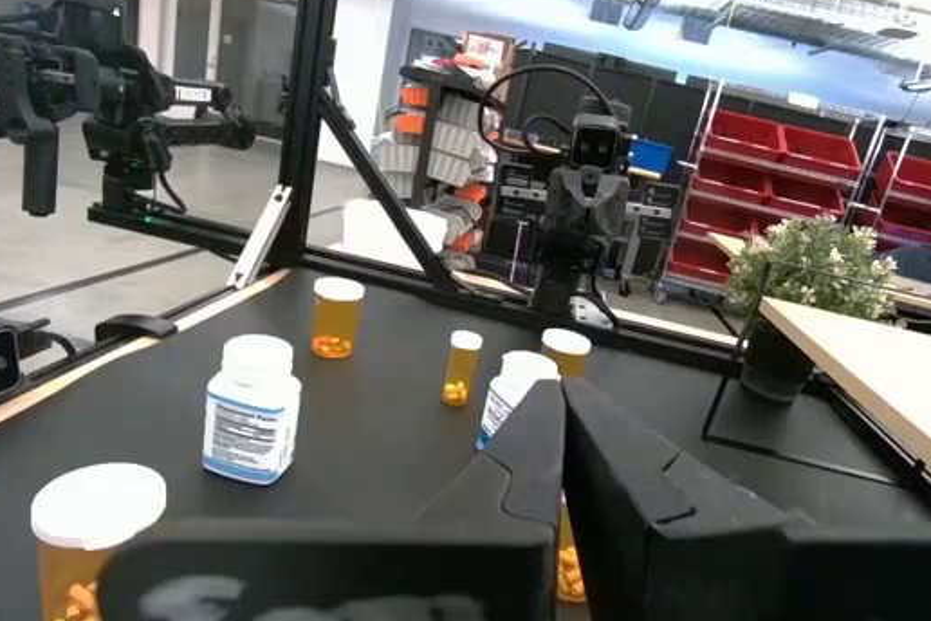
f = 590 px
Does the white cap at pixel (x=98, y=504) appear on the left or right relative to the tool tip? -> left
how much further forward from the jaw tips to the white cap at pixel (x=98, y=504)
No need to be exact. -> 9 centimetres
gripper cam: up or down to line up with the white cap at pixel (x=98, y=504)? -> down
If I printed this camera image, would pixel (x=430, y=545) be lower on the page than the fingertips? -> yes
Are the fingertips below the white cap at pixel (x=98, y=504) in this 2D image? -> no
